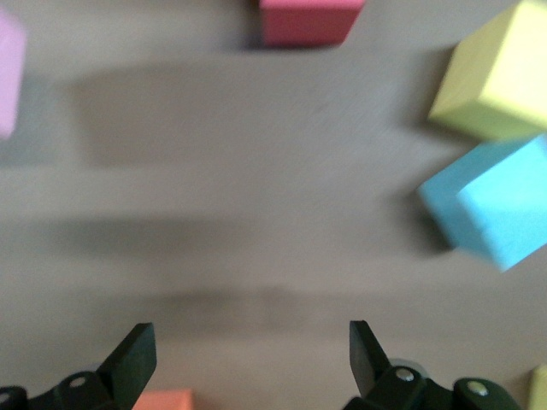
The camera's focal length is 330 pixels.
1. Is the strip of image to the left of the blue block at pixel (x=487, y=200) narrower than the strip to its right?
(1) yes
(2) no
2
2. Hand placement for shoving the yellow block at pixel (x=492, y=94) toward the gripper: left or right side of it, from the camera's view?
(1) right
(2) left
1
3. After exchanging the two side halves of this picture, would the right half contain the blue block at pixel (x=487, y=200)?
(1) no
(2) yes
1
